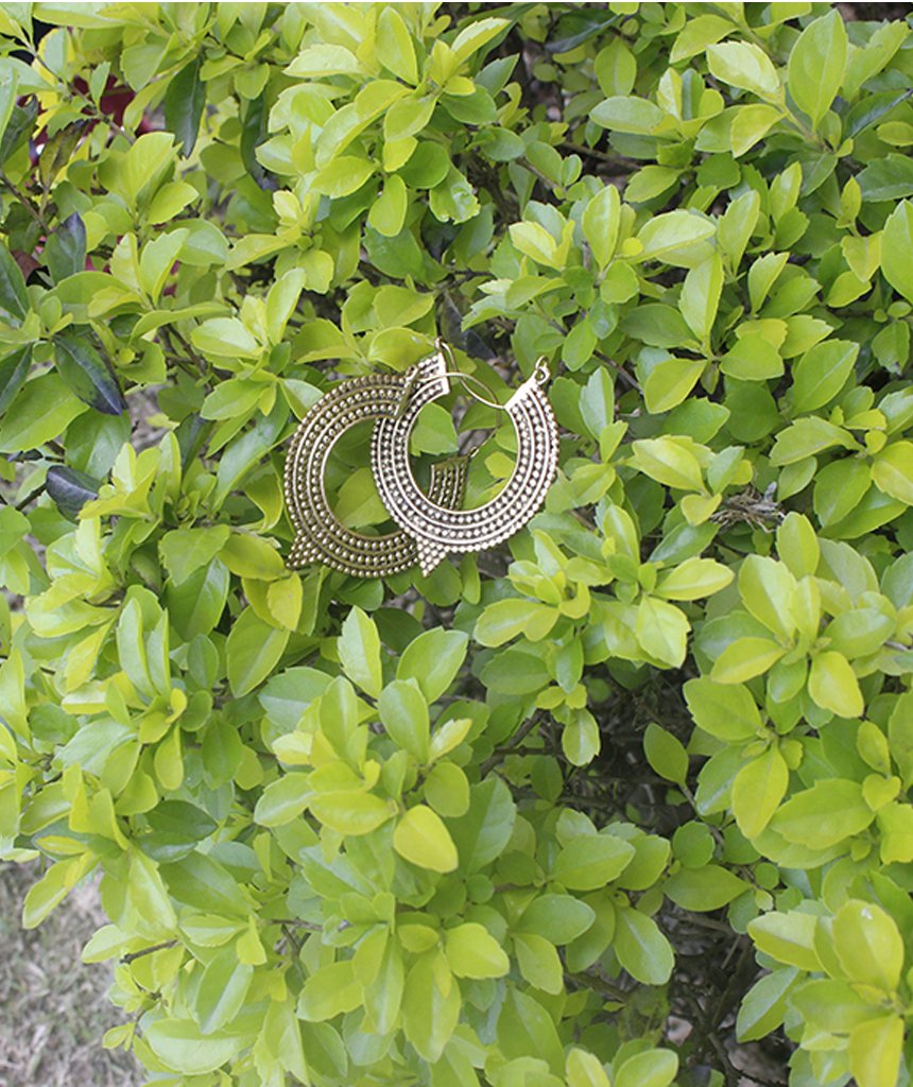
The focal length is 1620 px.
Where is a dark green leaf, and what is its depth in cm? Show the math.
Pixel: (185, 104)
Endpoints: (185, 157), (192, 59)
Apparent size = sqrt((192 - 185)**2 + (157 - 59)**2) = 98 px
True size ~ 2.8 cm
Distance = focal length * true size / apparent size = 1620 * 2.8 / 98 = 46.3 cm
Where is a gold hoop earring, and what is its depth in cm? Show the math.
Pixel: (495, 512)
Endpoints: (395, 521), (549, 403)
Apparent size = sqrt((549 - 395)**2 + (521 - 403)**2) = 194 px
True size ~ 5.0 cm
Distance = focal length * true size / apparent size = 1620 * 5.0 / 194 = 41.8 cm
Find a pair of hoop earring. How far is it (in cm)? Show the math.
Pixel: (398, 480)
Endpoints: (289, 507), (556, 432)
Apparent size = sqrt((556 - 289)**2 + (507 - 432)**2) = 277 px
True size ~ 7.2 cm
Distance = focal length * true size / apparent size = 1620 * 7.2 / 277 = 42.1 cm
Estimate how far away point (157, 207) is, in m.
0.439
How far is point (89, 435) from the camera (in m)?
0.423
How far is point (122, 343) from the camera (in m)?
0.427
